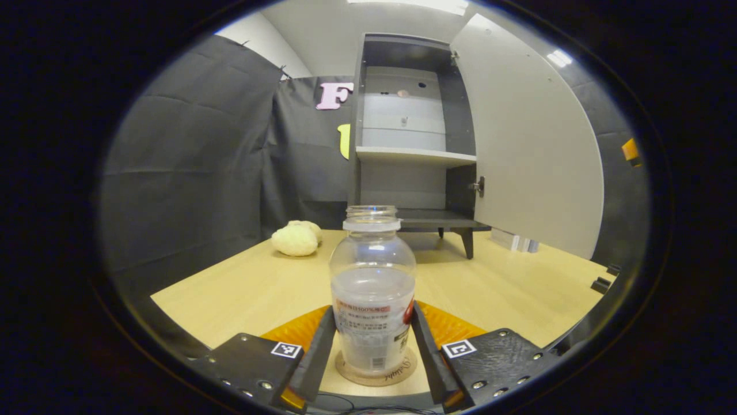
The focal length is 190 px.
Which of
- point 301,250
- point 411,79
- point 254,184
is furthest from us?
point 254,184

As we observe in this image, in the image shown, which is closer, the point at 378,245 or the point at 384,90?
the point at 378,245

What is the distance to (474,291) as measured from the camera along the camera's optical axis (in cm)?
31.1

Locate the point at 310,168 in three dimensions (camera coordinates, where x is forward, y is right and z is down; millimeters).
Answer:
(1033, -337, -278)

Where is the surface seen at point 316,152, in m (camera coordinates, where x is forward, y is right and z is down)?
(1.032, -0.304, -0.388)

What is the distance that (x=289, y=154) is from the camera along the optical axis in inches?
40.00

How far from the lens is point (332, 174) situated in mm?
1046

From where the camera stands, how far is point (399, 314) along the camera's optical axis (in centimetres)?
10.3

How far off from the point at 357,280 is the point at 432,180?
2.264ft

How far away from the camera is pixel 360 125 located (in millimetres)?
544

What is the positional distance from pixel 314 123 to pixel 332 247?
3.226 feet

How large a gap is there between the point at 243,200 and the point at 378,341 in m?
1.05

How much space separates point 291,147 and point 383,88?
67.2cm

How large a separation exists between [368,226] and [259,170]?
1.14 meters

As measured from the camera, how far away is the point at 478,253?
53.0 centimetres

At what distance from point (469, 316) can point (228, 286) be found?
494 millimetres

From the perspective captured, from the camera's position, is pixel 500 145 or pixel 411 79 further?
pixel 411 79

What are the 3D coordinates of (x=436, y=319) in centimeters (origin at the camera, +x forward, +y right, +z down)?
(10.1, 4.9, 8.8)

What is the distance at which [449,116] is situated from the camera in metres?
0.62

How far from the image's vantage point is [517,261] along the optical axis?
0.41 m

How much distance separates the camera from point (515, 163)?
28.4cm

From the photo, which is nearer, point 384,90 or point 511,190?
point 511,190

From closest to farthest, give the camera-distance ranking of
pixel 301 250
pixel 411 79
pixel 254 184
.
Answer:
pixel 301 250
pixel 411 79
pixel 254 184
